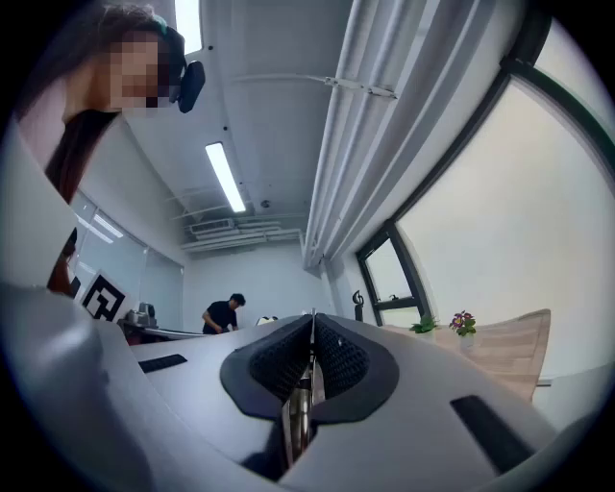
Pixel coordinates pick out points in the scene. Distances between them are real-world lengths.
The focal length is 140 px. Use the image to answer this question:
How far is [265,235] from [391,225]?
238.3 centimetres

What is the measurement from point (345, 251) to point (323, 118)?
6.221 ft

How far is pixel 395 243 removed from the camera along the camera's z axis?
137.5 cm

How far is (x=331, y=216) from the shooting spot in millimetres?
1537

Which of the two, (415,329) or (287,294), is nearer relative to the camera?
(415,329)

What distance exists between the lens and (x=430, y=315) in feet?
3.33

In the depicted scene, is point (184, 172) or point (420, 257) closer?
point (420, 257)

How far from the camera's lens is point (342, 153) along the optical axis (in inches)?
37.17

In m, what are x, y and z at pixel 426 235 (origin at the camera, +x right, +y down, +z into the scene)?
(1.008, -0.079, 1.082)

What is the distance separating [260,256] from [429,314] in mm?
3088

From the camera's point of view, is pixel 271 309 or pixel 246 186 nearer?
pixel 246 186

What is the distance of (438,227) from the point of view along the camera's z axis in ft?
3.10

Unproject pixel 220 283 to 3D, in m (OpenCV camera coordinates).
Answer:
(-1.952, 0.841, 2.778)

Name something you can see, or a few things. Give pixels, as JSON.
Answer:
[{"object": "thin metallic strip", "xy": [301, 408]}]

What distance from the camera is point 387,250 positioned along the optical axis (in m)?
1.59

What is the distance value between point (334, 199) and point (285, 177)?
4.891 ft

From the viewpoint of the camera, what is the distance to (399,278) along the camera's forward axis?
1453 mm

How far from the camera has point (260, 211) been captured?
9.876ft
